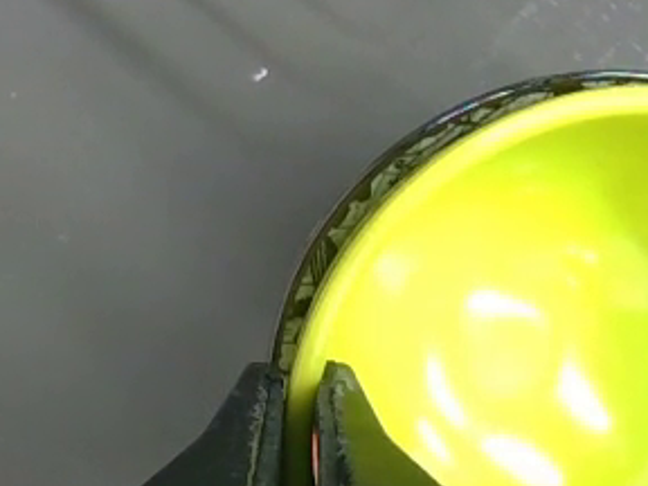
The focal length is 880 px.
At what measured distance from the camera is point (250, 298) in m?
0.23

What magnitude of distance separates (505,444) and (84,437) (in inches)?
4.60

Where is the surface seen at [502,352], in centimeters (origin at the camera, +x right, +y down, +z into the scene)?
(3.6, 2.2, 17.8)

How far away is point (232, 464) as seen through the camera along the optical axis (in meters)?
0.10

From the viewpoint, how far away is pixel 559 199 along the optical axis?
16.9cm

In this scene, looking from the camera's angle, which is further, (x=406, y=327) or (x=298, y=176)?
(x=298, y=176)

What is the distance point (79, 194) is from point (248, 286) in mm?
51

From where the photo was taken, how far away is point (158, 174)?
0.23 meters

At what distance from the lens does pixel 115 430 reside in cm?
23.5

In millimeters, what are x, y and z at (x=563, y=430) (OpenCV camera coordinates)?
(49, 39, 180)

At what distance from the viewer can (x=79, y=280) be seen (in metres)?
0.23

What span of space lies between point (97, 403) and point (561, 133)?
14.4cm

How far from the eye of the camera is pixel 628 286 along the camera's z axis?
0.581 feet

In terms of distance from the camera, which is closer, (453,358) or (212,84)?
(453,358)

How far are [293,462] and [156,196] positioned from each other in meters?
0.14

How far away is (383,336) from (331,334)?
0.04 meters

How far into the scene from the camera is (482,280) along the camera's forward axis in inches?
6.88

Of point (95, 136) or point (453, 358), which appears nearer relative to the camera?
point (453, 358)

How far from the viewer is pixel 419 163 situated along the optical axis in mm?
137

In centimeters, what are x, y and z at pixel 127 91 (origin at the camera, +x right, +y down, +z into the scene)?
(-5.2, -4.0, 23.1)
